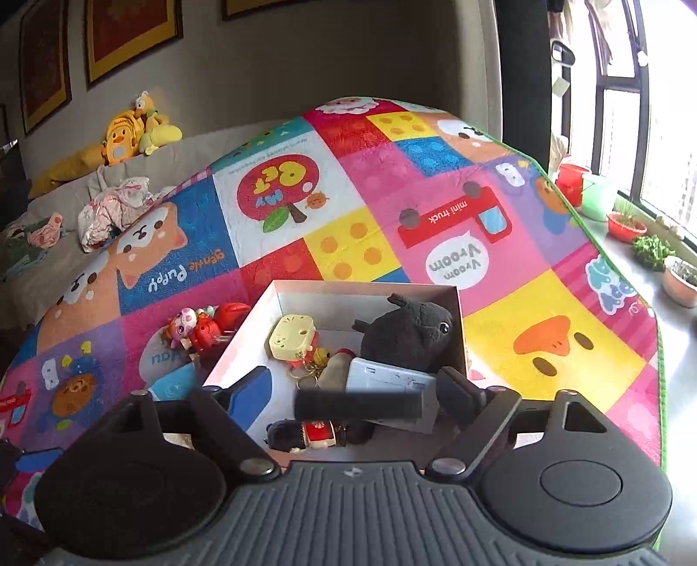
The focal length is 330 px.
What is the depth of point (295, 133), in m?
0.524
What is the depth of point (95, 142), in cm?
121.0
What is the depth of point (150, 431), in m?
0.061
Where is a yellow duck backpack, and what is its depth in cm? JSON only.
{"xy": [119, 137], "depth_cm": 113.4}
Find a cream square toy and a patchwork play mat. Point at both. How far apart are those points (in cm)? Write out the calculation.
Cream square toy: at (291, 339), depth ≈ 33.1 cm
Patchwork play mat: at (436, 182), depth ≈ 44.1 cm
Offset in the image plane ≈ 27.8 cm
Depth offset = 44.1 - 33.1 = 11.0 cm
Distance = sqrt(offset in the image plane^2 + depth offset^2) = sqrt(27.8^2 + 11.0^2) = 29.9 cm
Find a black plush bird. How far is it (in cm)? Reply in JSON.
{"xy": [409, 330], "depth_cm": 26.3}
